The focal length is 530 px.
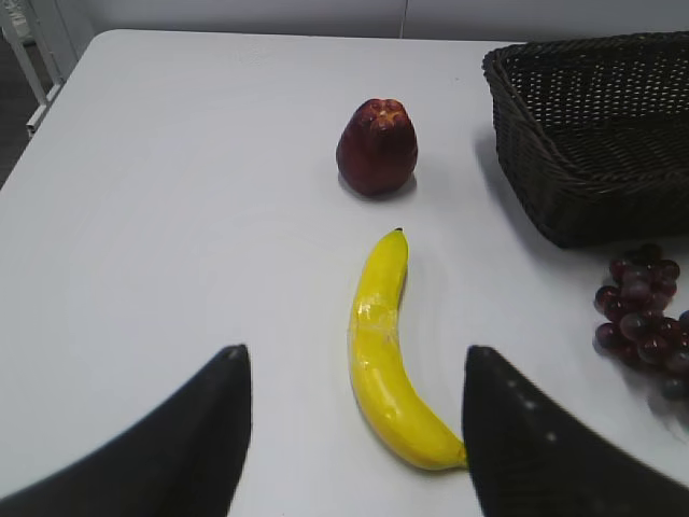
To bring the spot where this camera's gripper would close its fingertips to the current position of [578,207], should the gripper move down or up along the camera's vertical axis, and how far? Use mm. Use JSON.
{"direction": "up", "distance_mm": 59}

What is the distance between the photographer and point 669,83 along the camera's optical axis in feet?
1.735

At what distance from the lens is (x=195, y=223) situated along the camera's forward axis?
18.27 inches

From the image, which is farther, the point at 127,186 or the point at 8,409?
the point at 127,186

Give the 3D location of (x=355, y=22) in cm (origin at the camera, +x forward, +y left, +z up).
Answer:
(69.5, -1.1, 29.0)

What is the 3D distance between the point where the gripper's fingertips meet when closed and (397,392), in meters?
0.234

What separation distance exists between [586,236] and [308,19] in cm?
45.7

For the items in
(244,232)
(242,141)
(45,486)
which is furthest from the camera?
(242,141)

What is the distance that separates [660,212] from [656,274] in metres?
0.057

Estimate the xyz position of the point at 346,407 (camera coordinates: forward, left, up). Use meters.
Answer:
(0.358, 0.001, -0.111)

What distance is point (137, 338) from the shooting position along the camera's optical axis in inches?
15.29

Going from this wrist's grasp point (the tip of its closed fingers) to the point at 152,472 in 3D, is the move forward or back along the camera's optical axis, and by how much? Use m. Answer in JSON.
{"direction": "back", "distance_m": 0.050}

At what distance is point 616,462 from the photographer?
0.245 feet

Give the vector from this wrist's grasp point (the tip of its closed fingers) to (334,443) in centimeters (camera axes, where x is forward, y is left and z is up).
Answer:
(22.3, 1.1, -9.7)

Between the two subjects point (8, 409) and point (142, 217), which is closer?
point (8, 409)

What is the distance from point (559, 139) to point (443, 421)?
1.067 ft

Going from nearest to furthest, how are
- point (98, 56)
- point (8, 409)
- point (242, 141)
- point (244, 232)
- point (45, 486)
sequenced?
1. point (45, 486)
2. point (8, 409)
3. point (244, 232)
4. point (242, 141)
5. point (98, 56)

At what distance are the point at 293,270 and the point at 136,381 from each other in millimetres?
141

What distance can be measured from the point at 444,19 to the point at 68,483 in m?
0.720

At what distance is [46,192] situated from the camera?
483mm

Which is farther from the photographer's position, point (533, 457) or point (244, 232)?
point (244, 232)

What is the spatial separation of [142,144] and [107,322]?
208mm

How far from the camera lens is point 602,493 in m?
0.066

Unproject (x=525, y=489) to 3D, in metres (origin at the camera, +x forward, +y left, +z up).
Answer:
(0.083, -0.028, -0.038)

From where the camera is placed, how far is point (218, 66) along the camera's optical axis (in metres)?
0.628

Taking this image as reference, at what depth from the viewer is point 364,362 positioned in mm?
359

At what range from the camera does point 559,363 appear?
0.386 m
